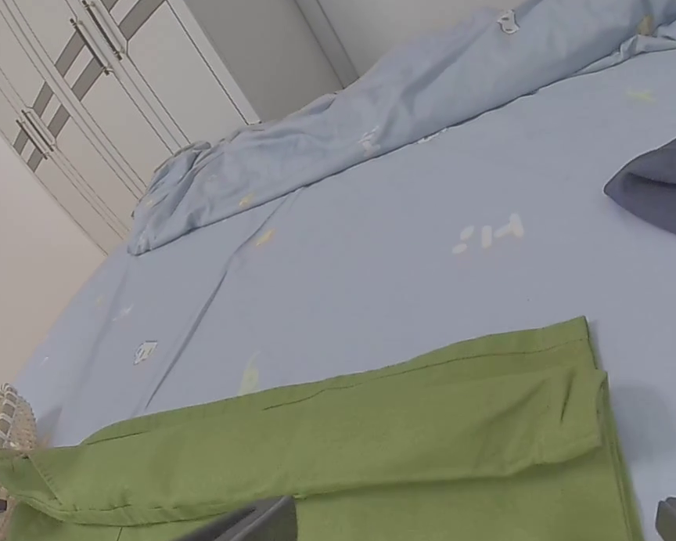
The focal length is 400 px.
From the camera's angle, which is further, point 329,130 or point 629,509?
point 329,130

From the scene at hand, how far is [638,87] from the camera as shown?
1.024 ft

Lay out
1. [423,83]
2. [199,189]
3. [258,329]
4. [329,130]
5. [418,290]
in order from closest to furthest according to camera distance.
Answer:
1. [418,290]
2. [258,329]
3. [423,83]
4. [329,130]
5. [199,189]

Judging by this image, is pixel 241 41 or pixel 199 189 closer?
pixel 199 189

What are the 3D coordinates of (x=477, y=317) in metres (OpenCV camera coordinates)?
(0.077, 0.026, 0.214)

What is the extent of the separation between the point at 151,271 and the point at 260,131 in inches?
12.28

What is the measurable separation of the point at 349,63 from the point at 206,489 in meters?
1.63

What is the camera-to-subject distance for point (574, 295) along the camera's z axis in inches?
7.24

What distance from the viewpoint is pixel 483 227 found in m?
0.27

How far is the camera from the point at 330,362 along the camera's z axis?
26.0 cm

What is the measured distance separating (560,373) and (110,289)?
0.93m

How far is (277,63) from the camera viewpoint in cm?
133.5

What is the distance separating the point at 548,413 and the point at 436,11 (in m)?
1.51

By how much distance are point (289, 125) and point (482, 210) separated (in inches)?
17.82

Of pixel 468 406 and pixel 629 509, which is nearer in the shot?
pixel 629 509

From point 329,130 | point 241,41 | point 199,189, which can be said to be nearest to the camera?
point 329,130

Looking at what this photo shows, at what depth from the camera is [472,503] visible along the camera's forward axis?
0.14 meters

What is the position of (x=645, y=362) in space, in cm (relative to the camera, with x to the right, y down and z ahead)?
(12.8, 3.8, 13.4)

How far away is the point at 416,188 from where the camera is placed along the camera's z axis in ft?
1.26

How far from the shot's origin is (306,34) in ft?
4.81

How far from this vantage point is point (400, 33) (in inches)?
54.47

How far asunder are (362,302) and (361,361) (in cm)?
5.5

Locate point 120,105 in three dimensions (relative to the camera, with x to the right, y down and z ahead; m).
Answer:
(-0.832, -0.601, 1.449)
